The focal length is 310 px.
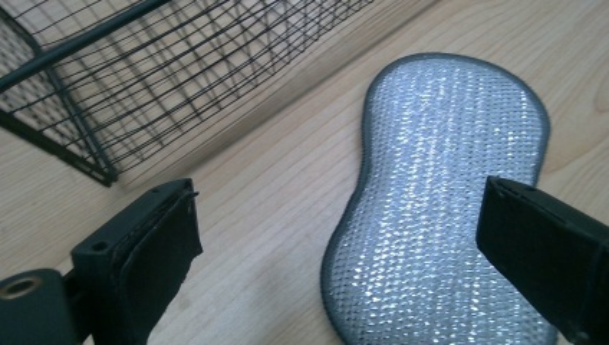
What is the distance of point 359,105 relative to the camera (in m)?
0.189

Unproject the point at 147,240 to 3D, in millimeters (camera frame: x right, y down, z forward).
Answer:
(-33, 14, 65)

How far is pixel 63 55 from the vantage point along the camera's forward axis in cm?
10.4

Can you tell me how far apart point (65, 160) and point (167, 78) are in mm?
84

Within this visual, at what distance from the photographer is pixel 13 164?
191mm

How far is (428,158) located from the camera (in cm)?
15.6

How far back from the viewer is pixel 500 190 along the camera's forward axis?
81mm

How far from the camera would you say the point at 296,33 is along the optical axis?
214 millimetres

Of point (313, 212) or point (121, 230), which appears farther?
point (313, 212)

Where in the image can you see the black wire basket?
[108,79]

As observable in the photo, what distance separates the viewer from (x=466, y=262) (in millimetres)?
136

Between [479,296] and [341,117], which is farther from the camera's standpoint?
[341,117]

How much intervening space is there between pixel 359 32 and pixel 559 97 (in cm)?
12.8

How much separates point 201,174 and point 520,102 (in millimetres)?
180

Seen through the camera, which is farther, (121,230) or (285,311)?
(285,311)

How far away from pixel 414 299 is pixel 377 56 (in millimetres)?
148

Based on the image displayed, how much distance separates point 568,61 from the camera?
19.5 cm

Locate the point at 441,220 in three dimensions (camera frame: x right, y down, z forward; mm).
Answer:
(63, 22, 144)
